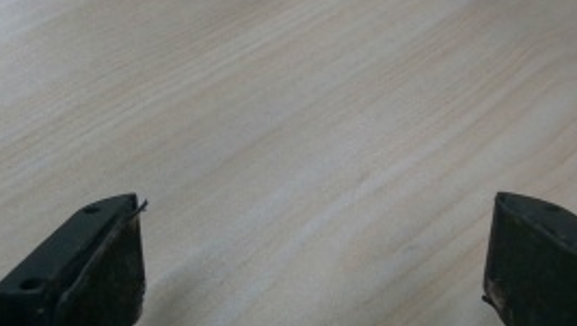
The spot at (169, 314) sits 109 millimeters from the camera.
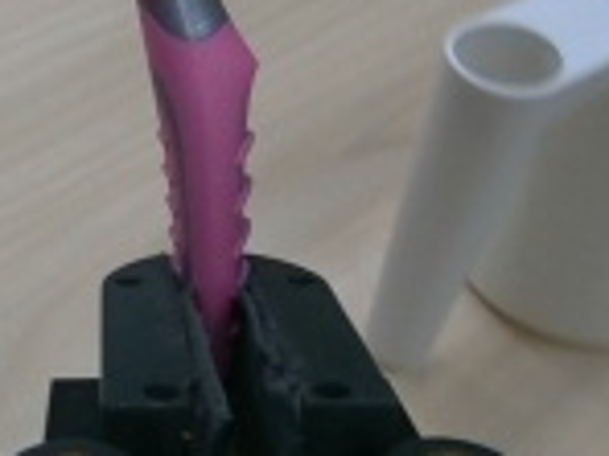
The spot at (183, 43) sits 90 millimeters from the camera.
